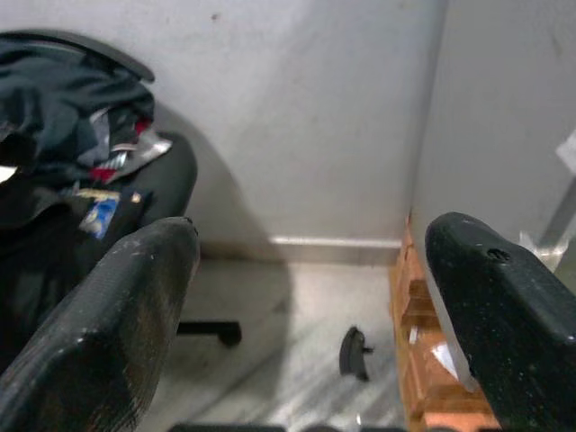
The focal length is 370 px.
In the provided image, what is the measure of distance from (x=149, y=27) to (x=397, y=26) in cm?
45.7

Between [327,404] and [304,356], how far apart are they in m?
0.12

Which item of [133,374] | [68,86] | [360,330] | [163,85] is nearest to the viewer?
[133,374]

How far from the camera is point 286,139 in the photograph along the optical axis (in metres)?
0.82

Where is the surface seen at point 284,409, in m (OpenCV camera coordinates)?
(-0.010, 0.418, 0.794)

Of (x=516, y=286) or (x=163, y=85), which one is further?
(x=163, y=85)

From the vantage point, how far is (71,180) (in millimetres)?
525

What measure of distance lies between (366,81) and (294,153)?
22.2 centimetres

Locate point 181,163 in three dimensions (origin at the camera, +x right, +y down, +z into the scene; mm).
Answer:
(-198, -97, 674)

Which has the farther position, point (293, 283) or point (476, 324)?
point (293, 283)

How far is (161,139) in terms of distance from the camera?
2.225 ft

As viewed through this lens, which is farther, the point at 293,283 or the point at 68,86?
the point at 293,283

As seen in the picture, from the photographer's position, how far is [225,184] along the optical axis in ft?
3.00

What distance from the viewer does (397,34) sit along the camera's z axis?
650 millimetres

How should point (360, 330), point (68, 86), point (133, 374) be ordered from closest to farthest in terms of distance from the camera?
1. point (133, 374)
2. point (68, 86)
3. point (360, 330)

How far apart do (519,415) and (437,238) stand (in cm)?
4.2

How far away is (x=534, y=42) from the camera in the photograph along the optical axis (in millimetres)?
353

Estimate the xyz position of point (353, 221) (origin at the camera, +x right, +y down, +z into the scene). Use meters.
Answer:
(0.164, 0.014, 0.947)

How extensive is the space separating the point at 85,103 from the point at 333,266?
722 millimetres

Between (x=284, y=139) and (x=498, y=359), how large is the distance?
30.66 inches

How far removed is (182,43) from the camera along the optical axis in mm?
704

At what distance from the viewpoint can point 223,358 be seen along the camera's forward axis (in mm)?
877

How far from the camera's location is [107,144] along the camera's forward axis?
590 millimetres
